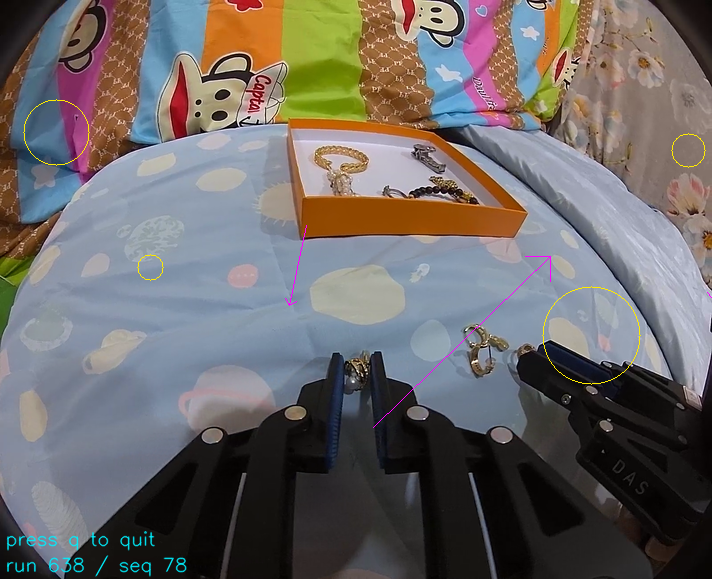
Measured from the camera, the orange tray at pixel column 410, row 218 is 19.0 centimeters away.
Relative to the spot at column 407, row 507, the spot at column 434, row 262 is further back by 10.0 centimeters.
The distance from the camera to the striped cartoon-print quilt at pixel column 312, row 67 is 34.0 centimeters.
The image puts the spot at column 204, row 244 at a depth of 16.4 centimeters.
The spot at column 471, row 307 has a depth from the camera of 16.5 centimeters.
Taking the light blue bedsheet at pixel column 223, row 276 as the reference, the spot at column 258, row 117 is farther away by 19.3 centimeters.
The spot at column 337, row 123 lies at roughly 30.3 centimeters from the camera.
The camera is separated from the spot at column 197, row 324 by 12.7 centimeters.
